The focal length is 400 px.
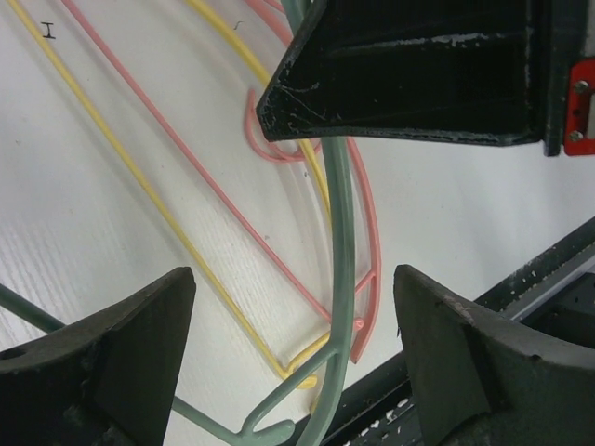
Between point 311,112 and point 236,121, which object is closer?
point 311,112

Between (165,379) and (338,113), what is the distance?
0.302ft

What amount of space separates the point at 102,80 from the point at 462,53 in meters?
0.240

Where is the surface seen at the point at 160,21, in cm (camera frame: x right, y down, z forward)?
(-9.3, -13.7, 27.2)

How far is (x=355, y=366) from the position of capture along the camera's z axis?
1.140ft

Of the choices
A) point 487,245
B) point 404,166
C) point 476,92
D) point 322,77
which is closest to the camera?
point 476,92

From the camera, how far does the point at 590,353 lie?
7.1cm

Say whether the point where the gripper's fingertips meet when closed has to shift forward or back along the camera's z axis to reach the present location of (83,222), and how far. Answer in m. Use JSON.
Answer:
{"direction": "forward", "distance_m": 0.105}

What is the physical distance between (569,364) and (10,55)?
0.300 m

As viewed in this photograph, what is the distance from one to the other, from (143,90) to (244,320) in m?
0.177

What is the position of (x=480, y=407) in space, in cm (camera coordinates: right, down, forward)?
(3.6, 3.7, 7.9)

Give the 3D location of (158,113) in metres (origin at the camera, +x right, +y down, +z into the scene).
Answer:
(-0.095, -0.074, 0.273)

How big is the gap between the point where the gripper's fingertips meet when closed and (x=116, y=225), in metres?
0.164

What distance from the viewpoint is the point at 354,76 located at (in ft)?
0.354

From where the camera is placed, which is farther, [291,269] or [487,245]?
[487,245]

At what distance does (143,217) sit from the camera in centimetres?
27.0

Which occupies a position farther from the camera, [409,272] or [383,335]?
[383,335]

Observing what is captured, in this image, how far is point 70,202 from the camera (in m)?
0.251

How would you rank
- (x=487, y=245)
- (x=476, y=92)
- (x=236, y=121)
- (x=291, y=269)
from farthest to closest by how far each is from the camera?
(x=487, y=245) > (x=291, y=269) > (x=236, y=121) > (x=476, y=92)

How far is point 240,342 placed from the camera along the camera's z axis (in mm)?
302

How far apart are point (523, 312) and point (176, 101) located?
414 mm

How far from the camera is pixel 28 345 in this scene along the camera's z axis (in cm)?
8.2

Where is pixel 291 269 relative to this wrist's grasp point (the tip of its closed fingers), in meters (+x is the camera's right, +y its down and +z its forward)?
(-0.003, 0.018, 0.170)

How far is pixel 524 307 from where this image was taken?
0.443 meters

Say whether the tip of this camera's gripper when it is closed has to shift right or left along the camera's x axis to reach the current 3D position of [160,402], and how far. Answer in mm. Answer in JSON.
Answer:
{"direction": "left", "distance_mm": 36}

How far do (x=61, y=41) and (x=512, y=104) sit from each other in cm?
26.6

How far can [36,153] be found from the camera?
9.56 inches
